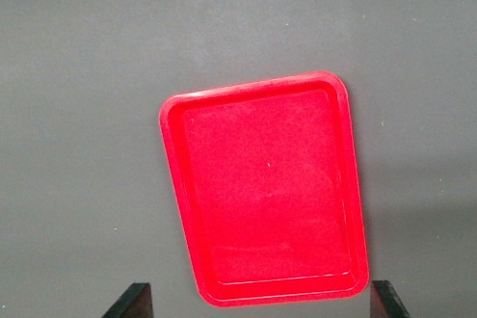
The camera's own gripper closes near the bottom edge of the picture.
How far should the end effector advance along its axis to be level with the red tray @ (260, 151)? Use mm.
Roughly 387 millimetres.
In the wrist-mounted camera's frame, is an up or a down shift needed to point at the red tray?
In the picture, up.
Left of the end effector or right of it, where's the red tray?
It's left for the red tray.
